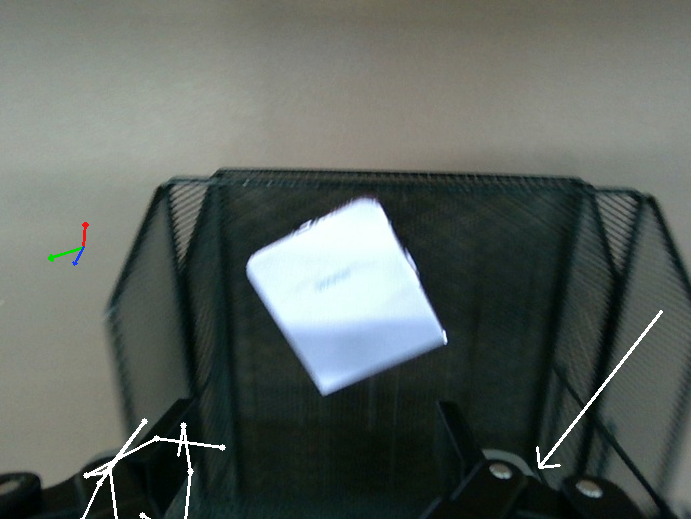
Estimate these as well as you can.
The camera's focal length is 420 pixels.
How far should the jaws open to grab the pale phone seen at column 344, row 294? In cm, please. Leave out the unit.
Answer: 7.6
